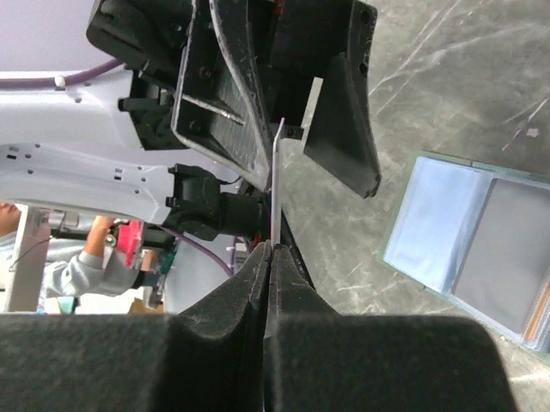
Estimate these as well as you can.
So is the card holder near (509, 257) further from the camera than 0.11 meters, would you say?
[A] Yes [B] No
[A]

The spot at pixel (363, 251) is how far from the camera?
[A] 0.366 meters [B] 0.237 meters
[A]

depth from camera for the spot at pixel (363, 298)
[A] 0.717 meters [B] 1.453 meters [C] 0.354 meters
[C]

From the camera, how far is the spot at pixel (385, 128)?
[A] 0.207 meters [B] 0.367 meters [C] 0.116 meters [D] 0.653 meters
[B]

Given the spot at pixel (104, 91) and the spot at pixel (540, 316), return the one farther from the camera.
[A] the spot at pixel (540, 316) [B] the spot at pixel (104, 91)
[B]

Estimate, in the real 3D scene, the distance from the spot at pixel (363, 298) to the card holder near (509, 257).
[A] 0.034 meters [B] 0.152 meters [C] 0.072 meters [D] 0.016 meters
[B]

